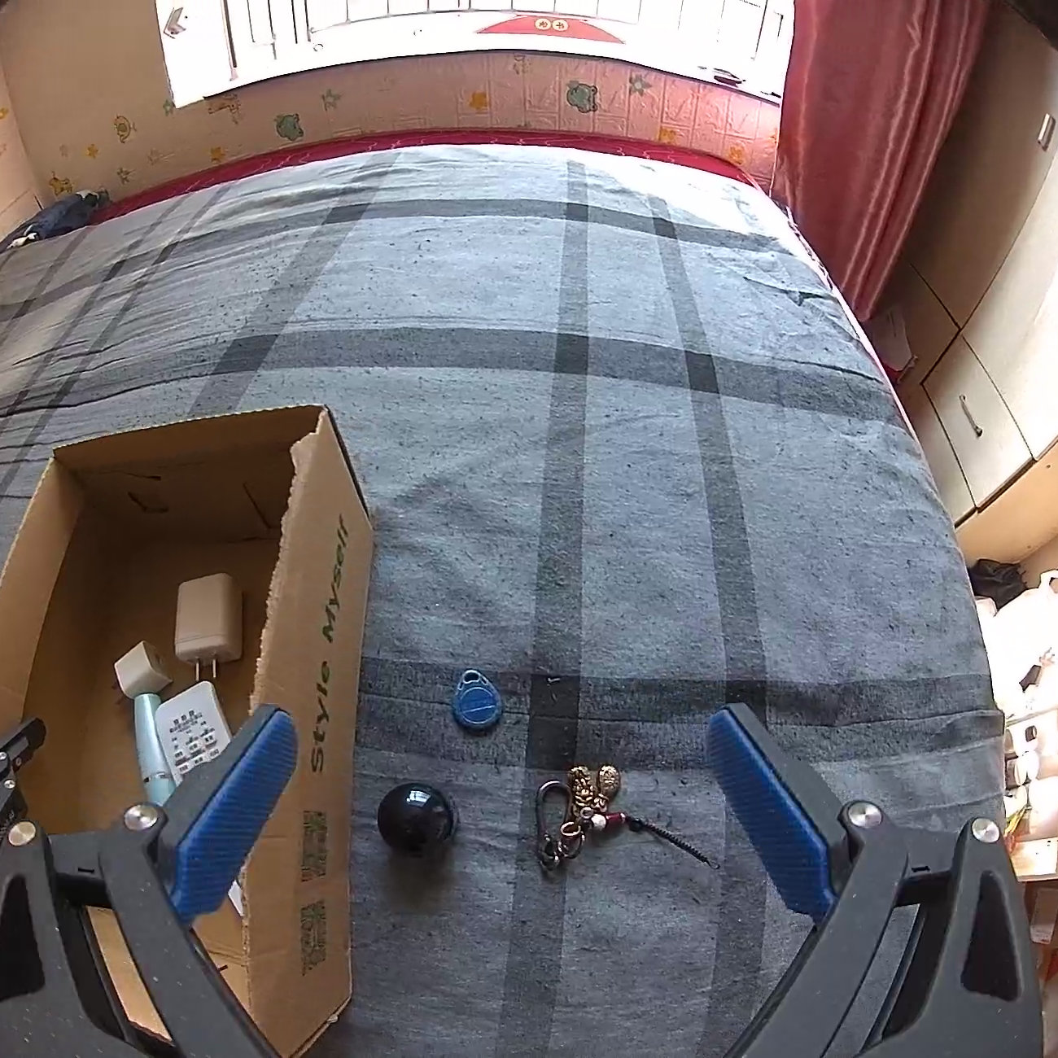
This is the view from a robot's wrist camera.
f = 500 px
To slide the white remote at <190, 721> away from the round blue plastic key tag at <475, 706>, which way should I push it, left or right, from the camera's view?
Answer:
left
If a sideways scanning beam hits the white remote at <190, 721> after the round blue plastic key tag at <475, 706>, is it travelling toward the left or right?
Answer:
left
